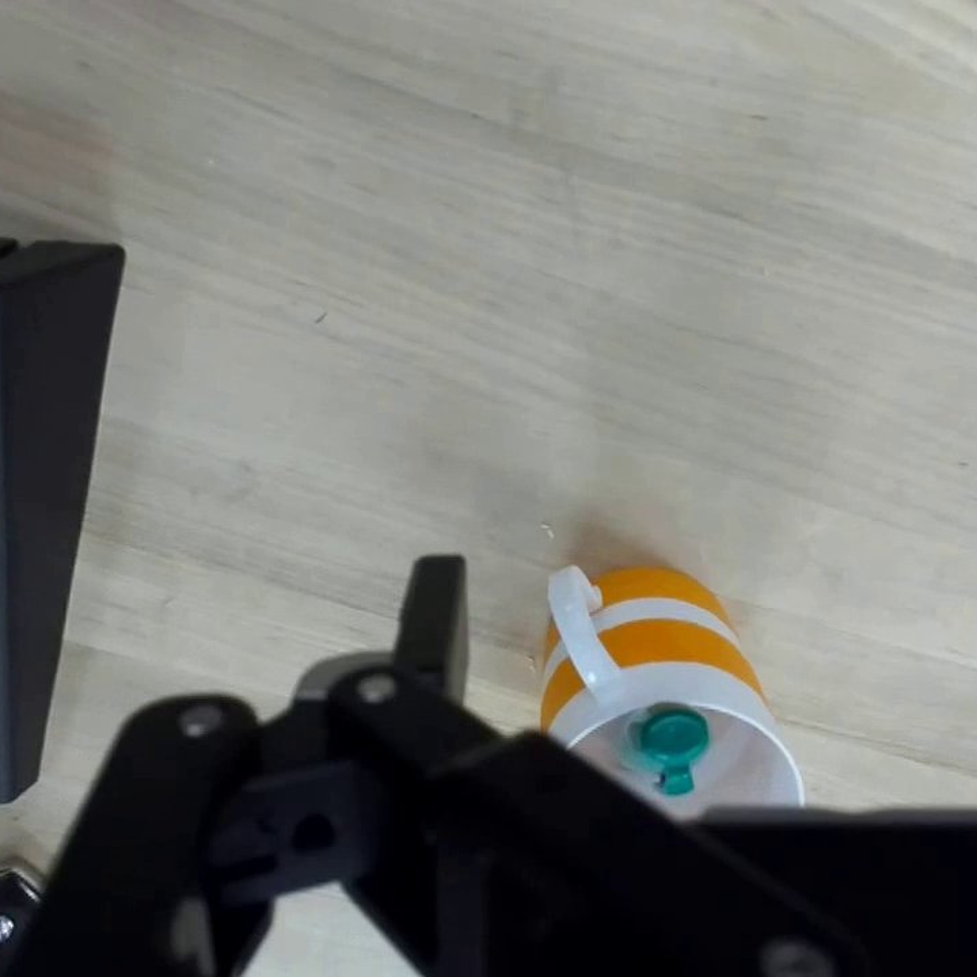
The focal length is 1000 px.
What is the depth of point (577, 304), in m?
0.300
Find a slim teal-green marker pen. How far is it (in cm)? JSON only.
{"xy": [676, 740], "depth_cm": 26.2}
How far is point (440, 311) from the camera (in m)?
0.300
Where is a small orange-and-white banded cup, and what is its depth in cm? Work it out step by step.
Location: (669, 646)
Endpoints: (542, 690), (763, 690)
Size in pixels = 763 − 542 = 221 px
Actual size ≈ 6.4 cm
Depth = focal length × actual size / size in pixels = 1000 × 6.4 / 221 = 29.0 cm
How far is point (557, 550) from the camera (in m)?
0.332
